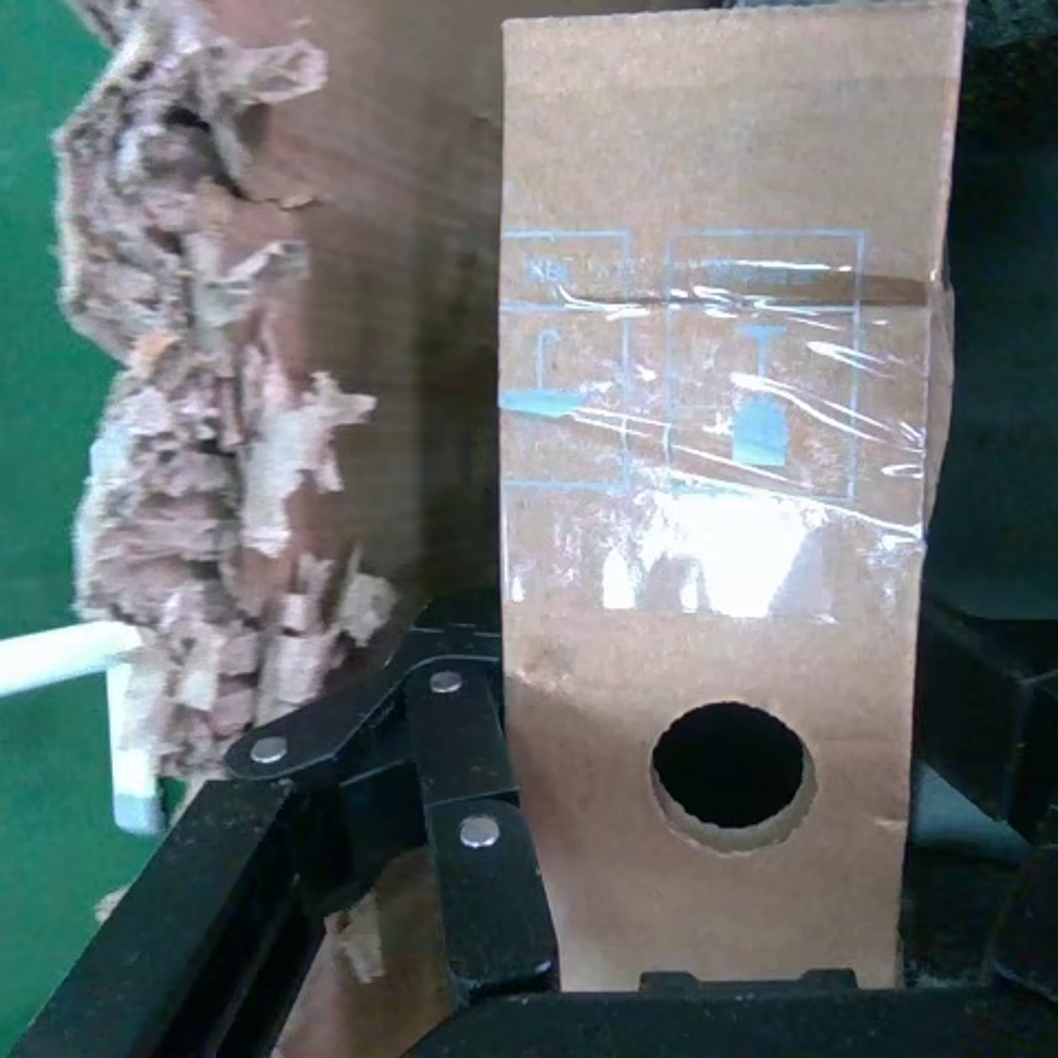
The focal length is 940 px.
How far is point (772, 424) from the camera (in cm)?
11.5
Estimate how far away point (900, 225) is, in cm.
10.9
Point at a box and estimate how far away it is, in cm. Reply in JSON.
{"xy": [721, 439], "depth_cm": 11.6}
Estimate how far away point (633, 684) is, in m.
0.122
